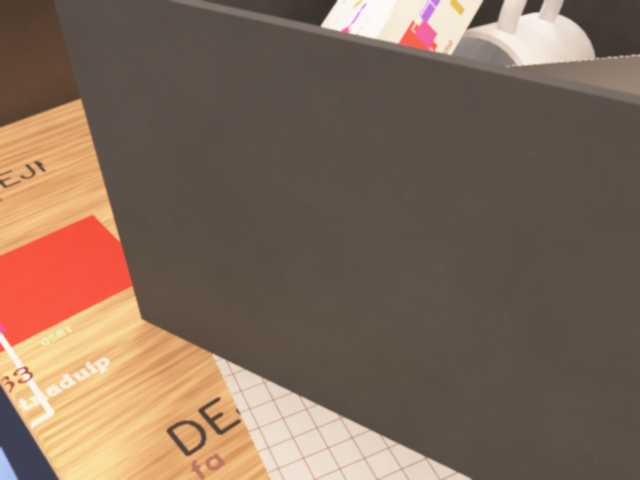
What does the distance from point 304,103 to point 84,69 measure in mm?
130

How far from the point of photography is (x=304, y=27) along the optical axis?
10.80 inches

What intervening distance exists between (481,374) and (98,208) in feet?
1.163

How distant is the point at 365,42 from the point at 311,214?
9.0cm

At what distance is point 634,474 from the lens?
1.008 feet

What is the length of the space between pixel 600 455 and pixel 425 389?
8.1 cm

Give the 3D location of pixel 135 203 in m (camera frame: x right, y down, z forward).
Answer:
(-0.100, -0.020, 0.400)

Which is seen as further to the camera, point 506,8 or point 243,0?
point 243,0

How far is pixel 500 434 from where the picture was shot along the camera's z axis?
34.0 centimetres

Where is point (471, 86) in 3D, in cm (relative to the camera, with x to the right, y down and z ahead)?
(5.1, -5.1, 24.7)

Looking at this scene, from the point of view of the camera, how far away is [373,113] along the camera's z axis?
0.906 feet

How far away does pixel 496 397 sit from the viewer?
0.328 m

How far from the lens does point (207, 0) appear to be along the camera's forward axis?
42.2 cm

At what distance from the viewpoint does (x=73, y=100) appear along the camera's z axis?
709 millimetres

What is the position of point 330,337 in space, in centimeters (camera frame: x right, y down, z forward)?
(0.5, 4.9, 37.1)

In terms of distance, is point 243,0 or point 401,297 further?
point 243,0

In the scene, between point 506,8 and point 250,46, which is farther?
point 506,8

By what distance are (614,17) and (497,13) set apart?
3.00 inches

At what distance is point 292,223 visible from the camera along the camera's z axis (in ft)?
1.107

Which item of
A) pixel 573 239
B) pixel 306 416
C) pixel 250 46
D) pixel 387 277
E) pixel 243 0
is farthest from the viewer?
pixel 243 0

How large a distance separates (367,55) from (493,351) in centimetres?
13.5

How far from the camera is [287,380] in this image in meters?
0.416

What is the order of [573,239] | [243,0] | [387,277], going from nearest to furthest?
[573,239] < [387,277] < [243,0]
